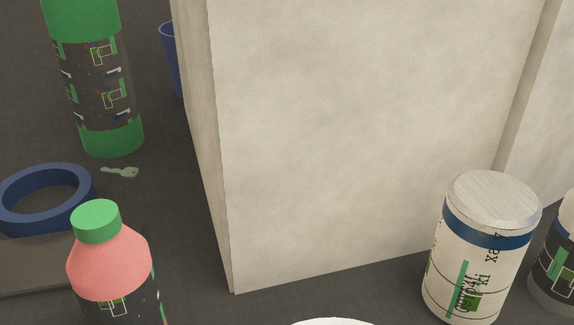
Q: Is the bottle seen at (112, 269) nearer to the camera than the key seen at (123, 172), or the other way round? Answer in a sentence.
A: The nearer one is the bottle.
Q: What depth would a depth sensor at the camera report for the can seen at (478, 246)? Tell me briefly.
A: Maybe 0.337 metres.
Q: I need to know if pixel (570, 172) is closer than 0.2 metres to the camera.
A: no
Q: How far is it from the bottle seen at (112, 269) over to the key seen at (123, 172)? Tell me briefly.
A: Around 0.266 metres, point to point.
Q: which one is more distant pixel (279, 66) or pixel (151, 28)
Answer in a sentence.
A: Pixel (151, 28) is the more distant one.
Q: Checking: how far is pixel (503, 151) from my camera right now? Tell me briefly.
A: Depth: 0.409 metres.
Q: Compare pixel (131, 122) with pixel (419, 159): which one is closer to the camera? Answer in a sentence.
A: Pixel (419, 159) is closest.
